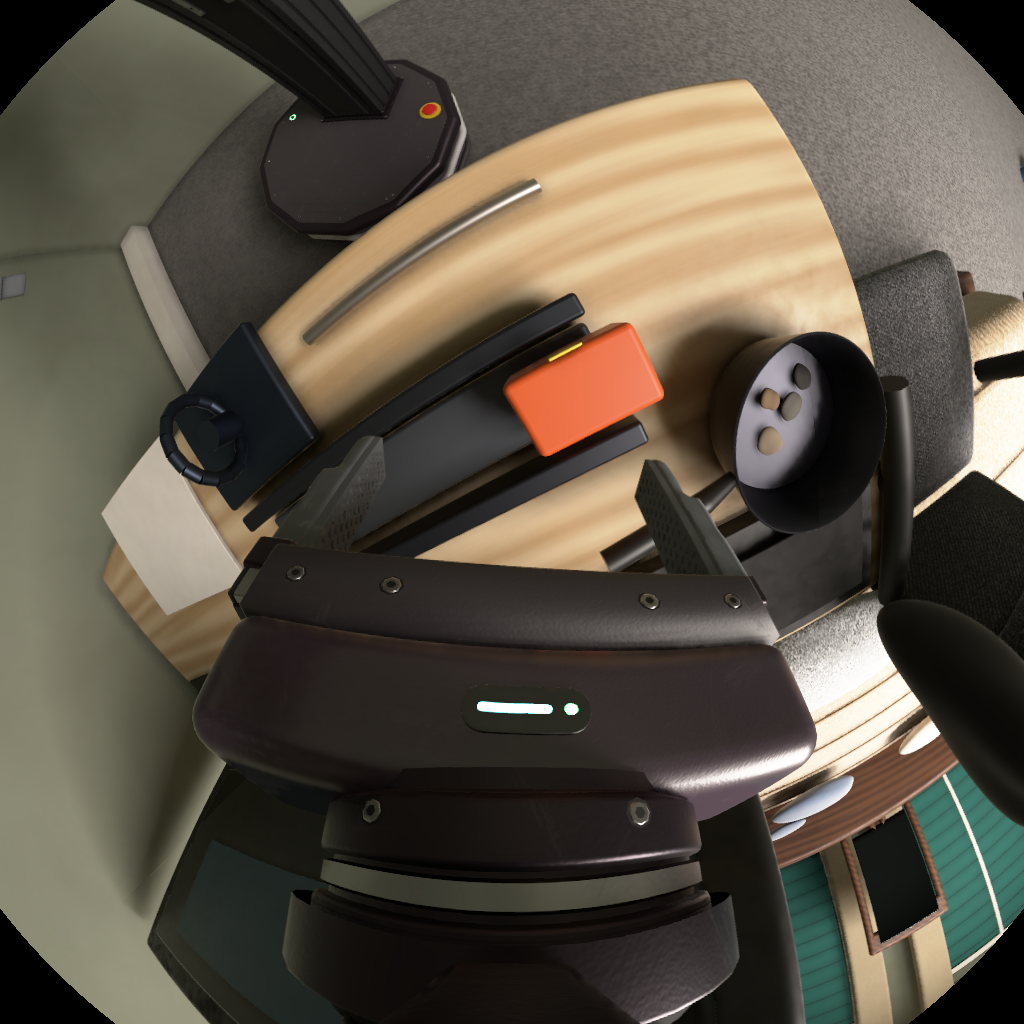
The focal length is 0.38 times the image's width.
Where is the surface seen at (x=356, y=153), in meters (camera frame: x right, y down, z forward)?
(-0.349, -0.804, 0.562)

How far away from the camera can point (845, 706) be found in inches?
34.59

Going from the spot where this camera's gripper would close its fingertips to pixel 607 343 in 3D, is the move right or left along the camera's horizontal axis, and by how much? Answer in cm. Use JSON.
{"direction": "right", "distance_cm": 6.1}

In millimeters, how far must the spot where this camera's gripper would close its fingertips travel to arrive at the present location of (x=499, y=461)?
221

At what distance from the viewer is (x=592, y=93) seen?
2.045ft

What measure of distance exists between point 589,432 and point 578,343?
0.207 ft

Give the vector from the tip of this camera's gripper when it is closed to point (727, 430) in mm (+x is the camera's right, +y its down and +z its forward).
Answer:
(180, -49, 126)

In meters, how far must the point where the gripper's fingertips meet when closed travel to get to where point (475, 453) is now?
0.196

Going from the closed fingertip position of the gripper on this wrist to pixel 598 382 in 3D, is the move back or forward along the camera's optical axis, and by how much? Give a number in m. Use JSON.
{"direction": "forward", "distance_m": 0.082}

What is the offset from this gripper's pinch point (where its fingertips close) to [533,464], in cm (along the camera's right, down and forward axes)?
(1.8, -2.2, 17.3)

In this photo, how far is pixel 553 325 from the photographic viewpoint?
0.262 m

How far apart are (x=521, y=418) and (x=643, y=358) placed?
0.093 meters

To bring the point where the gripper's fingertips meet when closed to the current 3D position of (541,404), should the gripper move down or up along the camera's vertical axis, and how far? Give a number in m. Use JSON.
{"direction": "up", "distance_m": 0.053}

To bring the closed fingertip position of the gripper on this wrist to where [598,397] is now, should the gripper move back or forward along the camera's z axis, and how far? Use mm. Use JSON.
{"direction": "forward", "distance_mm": 87}

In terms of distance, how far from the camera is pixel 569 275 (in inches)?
11.69

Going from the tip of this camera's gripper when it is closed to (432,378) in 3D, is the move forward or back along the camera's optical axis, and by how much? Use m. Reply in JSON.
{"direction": "forward", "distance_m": 0.122}

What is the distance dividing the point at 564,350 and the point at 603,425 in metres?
0.060

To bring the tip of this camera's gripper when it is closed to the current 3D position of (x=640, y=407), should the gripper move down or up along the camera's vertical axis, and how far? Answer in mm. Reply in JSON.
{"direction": "up", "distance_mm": 52}

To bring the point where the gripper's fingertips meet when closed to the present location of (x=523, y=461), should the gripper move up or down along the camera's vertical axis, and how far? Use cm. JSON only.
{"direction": "up", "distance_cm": 3.0}

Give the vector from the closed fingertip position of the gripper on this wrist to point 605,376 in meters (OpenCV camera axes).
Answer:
(0.061, -0.071, 0.080)
